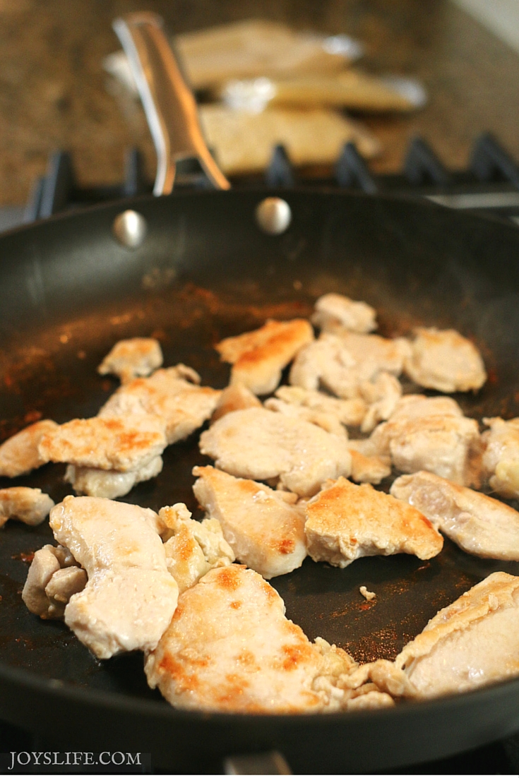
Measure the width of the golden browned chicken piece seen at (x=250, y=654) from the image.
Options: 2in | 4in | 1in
2in
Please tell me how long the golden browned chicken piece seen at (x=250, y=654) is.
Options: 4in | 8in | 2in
4in
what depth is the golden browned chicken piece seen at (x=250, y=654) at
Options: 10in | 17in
17in
